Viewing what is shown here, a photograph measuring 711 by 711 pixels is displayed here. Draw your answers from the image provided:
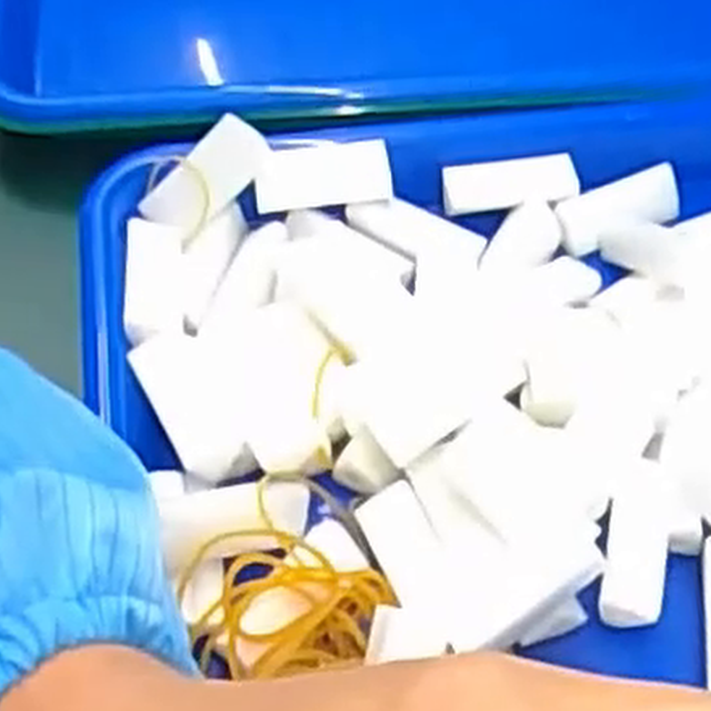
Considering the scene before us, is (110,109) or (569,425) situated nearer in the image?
(569,425)

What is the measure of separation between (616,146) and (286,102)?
0.387 ft

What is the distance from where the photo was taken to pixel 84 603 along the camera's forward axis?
0.818 ft

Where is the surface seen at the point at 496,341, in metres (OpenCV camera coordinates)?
(0.043, -0.004, 0.366)

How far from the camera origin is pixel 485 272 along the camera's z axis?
0.401 metres

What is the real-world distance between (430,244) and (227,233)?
0.067m

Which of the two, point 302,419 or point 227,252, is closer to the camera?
point 302,419

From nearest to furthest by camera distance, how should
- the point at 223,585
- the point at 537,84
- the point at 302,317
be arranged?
the point at 223,585
the point at 302,317
the point at 537,84

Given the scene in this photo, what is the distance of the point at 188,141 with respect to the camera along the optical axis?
1.323ft

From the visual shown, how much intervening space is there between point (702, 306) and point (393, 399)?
0.350 feet

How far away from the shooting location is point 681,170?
1.440 feet

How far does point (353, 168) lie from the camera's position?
1.326 ft

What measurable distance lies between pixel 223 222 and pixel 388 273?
2.28 inches

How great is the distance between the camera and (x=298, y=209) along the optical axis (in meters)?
0.402

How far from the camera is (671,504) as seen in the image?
347 mm

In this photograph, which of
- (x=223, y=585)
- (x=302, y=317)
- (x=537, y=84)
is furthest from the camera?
(x=537, y=84)

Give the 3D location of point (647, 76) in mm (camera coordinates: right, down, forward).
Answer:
(104, -100, 428)

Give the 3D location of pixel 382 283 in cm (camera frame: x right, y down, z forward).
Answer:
(0.8, -2.3, 38.5)

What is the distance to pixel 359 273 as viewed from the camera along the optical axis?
15.25 inches

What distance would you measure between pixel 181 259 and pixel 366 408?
8.7 cm

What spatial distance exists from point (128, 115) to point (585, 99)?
0.524 ft

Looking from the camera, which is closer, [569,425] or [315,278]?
[569,425]

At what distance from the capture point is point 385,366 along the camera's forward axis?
360 mm
